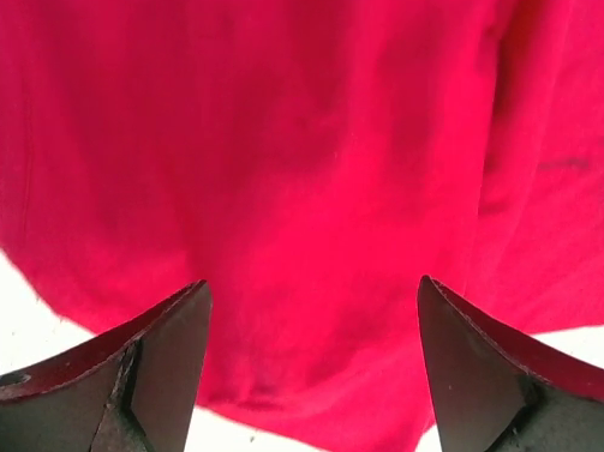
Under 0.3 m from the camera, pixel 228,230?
yes

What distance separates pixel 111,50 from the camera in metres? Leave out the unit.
0.145

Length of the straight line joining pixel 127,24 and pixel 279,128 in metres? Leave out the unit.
0.058

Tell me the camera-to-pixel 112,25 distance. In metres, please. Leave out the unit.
0.142

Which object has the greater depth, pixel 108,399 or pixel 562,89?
pixel 562,89

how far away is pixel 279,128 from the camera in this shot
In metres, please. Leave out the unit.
0.171

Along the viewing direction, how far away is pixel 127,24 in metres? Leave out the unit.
0.144

